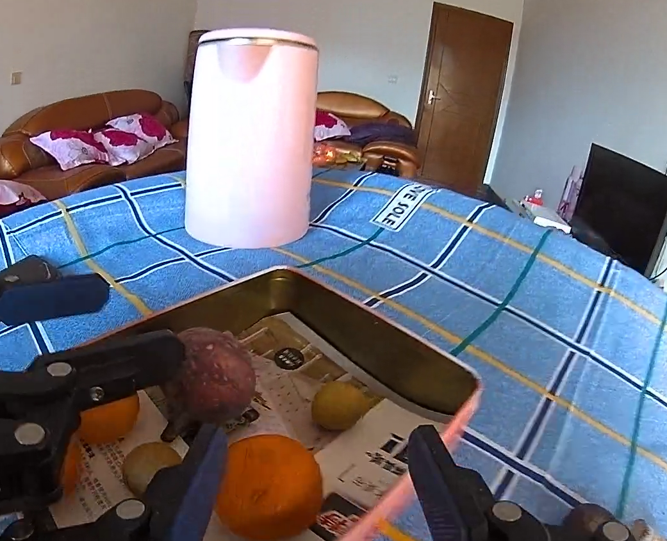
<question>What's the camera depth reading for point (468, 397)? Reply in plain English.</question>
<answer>18.2 cm, roughly.</answer>
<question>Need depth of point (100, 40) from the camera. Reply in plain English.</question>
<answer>Looks like 249.3 cm.</answer>
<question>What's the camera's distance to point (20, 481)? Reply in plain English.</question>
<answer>Around 5.2 cm.</answer>
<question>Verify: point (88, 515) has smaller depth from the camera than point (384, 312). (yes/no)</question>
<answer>yes</answer>
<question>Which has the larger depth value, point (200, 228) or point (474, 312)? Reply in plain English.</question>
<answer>Point (200, 228) is the farther one.</answer>
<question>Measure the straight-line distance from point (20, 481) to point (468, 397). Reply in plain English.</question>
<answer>Roughly 18.7 cm.</answer>
